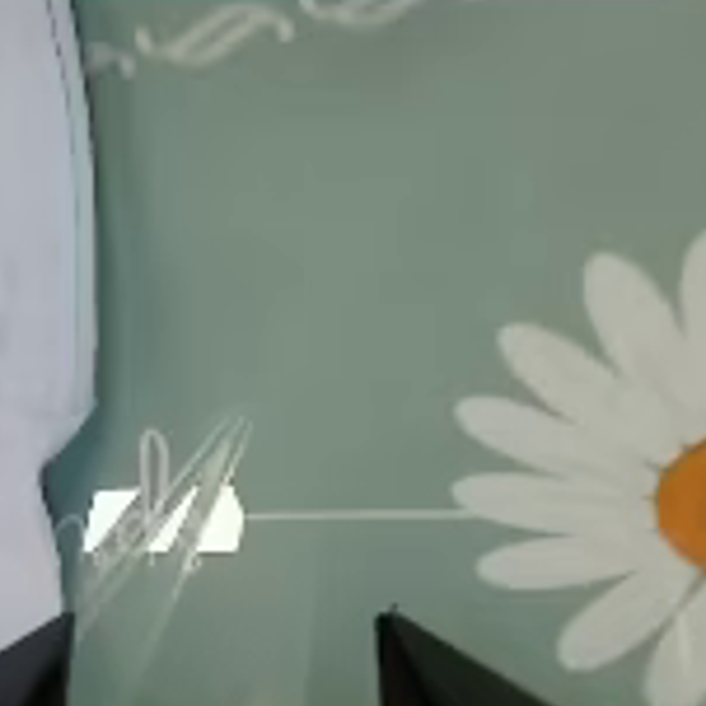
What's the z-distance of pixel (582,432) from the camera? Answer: Roughly 0.223 metres.
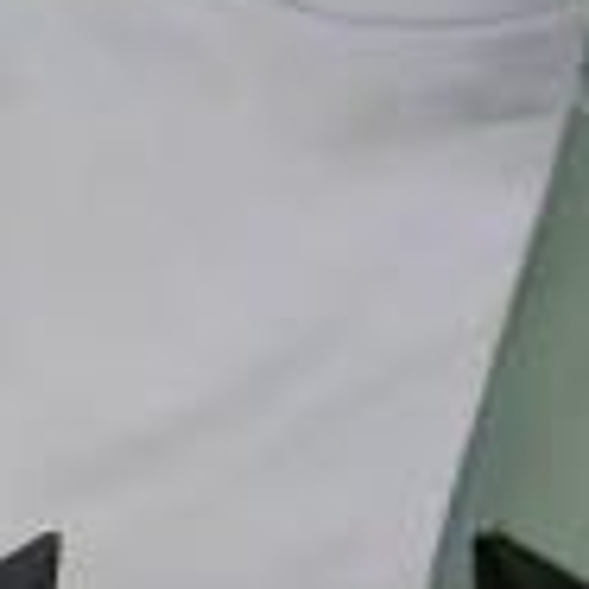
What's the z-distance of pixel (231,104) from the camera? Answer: Roughly 0.224 metres.
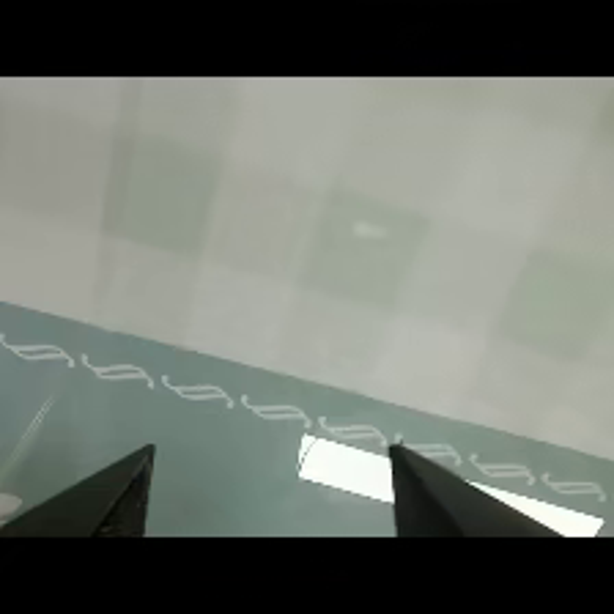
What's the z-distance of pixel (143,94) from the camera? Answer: Roughly 0.228 metres.
